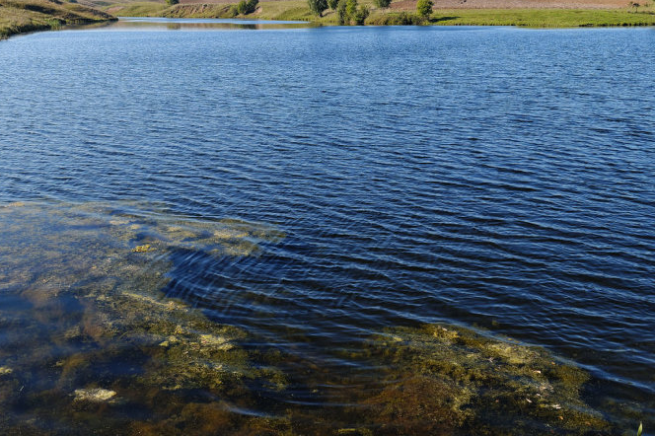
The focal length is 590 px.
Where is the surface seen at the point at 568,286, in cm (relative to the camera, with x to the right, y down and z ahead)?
(550, 159, 1359)

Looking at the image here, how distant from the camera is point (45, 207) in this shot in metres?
19.4

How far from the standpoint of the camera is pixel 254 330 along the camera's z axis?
38.9 feet

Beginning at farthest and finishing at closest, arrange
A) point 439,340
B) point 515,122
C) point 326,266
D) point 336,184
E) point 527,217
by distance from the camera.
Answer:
point 515,122 → point 336,184 → point 527,217 → point 326,266 → point 439,340

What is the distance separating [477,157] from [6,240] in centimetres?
1696

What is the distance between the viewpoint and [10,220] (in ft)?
59.5

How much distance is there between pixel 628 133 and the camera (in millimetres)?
27148

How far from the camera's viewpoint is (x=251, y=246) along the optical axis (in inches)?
629

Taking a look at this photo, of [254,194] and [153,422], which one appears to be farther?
[254,194]

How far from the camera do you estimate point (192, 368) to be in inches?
412

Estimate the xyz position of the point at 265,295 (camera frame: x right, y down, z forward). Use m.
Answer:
(-1.40, 1.77, 13.32)

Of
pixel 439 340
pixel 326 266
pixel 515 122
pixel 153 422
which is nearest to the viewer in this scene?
pixel 153 422

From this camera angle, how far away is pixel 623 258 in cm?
1487

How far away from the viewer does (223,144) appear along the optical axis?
2681 cm

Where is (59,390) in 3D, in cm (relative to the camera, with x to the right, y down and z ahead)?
(-450, 290, 967)

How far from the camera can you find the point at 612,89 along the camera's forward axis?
1532 inches

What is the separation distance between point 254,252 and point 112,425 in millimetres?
7304

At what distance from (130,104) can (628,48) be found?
5459 cm

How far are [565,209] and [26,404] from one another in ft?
50.8

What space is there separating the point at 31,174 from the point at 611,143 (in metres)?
23.5

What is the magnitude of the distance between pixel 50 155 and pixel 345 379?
20379 millimetres

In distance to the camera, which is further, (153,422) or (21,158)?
(21,158)

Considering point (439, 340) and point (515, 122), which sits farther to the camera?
point (515, 122)
